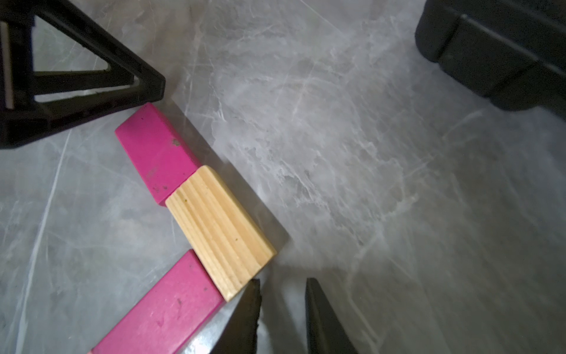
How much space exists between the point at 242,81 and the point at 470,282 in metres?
0.16

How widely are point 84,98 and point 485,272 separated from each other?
0.692ft

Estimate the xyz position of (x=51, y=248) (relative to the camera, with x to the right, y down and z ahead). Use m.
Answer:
(-0.145, 0.042, 0.126)

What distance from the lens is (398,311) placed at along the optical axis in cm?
9.2

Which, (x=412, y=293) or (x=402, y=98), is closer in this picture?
(x=412, y=293)

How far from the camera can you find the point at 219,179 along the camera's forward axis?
109mm

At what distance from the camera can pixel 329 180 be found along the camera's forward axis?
11.2cm

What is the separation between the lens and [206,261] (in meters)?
0.10

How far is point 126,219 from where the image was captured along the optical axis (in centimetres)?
12.4

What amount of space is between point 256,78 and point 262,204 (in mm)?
82

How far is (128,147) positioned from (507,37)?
195mm

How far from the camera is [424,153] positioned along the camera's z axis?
4.28 inches

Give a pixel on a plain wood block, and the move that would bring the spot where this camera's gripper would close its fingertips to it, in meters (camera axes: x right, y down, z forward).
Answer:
(220, 230), offset (-0.030, -0.026, 0.004)

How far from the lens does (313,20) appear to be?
145mm

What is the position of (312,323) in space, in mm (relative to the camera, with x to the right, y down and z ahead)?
(13, 57, 83)

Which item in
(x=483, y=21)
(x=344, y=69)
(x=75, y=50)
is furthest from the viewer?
(x=75, y=50)

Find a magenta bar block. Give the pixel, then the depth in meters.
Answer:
[156, 150], 0.117 meters

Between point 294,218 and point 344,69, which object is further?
point 344,69

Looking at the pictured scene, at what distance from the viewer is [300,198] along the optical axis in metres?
0.11
